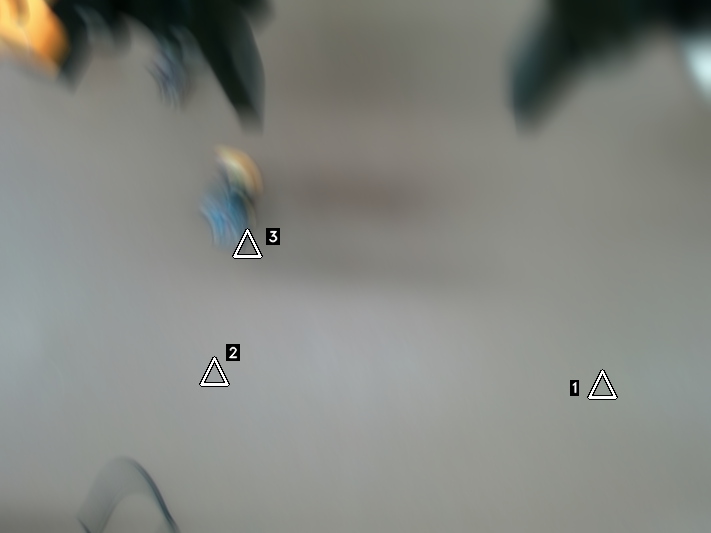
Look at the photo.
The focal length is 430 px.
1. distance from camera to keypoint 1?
About 462 millimetres
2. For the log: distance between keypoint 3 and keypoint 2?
About 142 millimetres
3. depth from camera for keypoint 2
About 456 millimetres
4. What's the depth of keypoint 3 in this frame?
About 477 millimetres
